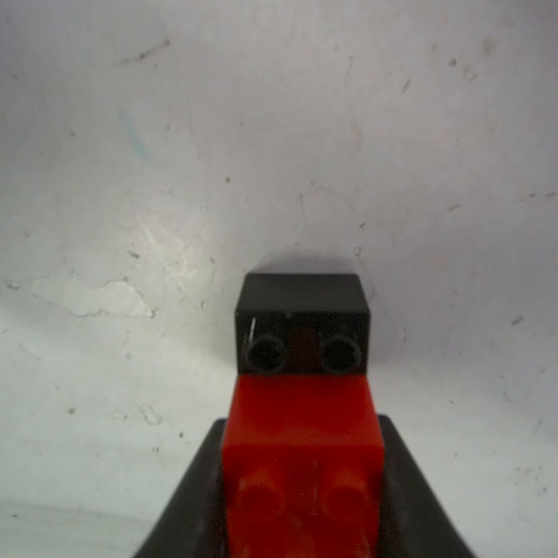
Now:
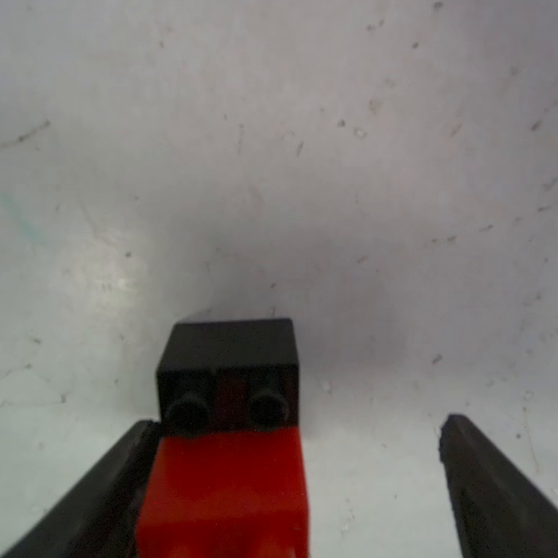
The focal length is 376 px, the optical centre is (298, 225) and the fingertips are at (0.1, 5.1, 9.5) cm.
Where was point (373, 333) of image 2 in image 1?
[455, 285]
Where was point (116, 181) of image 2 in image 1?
[225, 100]
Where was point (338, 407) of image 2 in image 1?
[409, 358]
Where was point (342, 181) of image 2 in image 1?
[447, 121]
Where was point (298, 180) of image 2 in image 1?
[400, 118]
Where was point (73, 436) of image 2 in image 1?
[158, 351]
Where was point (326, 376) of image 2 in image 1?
[402, 323]
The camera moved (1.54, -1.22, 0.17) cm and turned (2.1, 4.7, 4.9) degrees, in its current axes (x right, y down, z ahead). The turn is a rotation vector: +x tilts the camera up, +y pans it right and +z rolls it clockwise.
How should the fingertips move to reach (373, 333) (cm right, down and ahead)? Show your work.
Same point in image 1: (455, 285)
Lens distortion: small
With the camera's turn undone = (455, 285) rotated by (-2.1, -4.7, -4.9) degrees = (426, 285)
Shift in x = 426 − 373 = 53 px
Pixels from centre = 426 − 298 = 128 px
Depth = (focal length × move right − pixels from centre × move ahead) ÷ shift = (376 × 1.54 − 128 × 0.17) ÷ 53 = (579.04 − 21.76) ÷ 53 = 557.28 ÷ 53 = 10.5 cm
Right of the camera ≈ 2.1 cm
Down from the camera ≈ 2.8 cm
Offset = (right, down, depth) − fingertips = (2.1, 2.8, 10.5) − (0.1, 5.1, 9.5) = (2.0, -2.3, 1.0) cm
Between the fingers? no
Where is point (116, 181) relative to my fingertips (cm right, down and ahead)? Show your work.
Same point in image 1: (225, 100)
Lens distortion: small
With the camera's turn undone = (225, 100) rotated by (-2.1, -4.7, -4.9) degrees = (183, 121)
Shift in x = 183 − 116 = 67 px
Pixels from centre = 183 − 298 = -115 px
Depth = (focal length × move right − pixels from centre × move ahead) ÷ shift = (376 × 1.54 − (-115) × 0.17) ÷ 67 = (579.04 − (-19.55)) ÷ 67 = 598.59 ÷ 67 = 8.9 cm
Right of the camera = (x − centre x) × depth ÷ focal length = (116 − 298) × 8.9 ÷ 376 = -4.3 cm
Down from the camera = (y − centre y) × depth ÷ focal length = (181 − 225) × 8.9 ÷ 376 = -1.0 cm
Offset = (right, down, depth) − fingertips = (-4.3, -1.0, 8.9) − (0.1, 5.1, 9.5) = (-4.4, -6.1, -0.6) cm
Between the fingers? no
